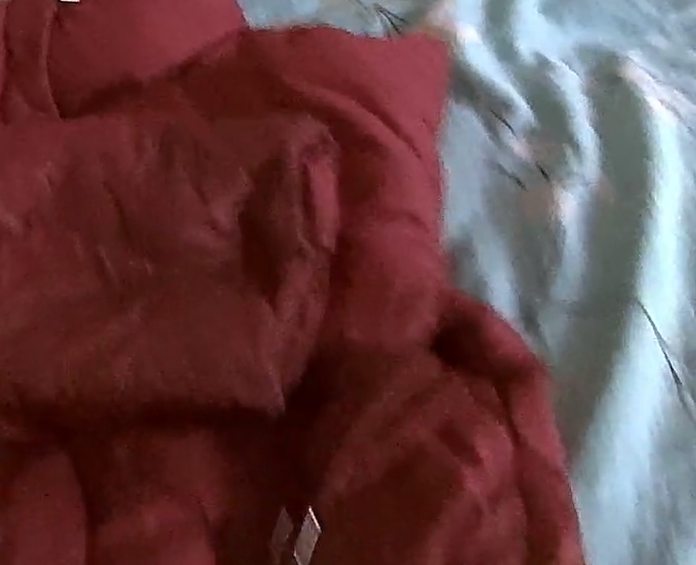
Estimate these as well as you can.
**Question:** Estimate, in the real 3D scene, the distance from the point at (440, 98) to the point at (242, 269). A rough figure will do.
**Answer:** 15 cm

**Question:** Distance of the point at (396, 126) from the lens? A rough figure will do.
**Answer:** 26 cm

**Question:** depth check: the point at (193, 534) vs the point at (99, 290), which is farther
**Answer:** The point at (99, 290)

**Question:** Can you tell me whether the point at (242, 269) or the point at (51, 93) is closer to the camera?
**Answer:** The point at (242, 269)

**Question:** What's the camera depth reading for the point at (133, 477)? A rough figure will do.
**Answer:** 19 cm

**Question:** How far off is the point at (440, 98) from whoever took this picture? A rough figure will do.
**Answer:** 30 cm

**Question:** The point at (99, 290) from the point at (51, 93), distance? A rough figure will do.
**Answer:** 19 cm

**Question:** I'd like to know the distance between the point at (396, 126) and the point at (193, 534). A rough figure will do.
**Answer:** 18 cm

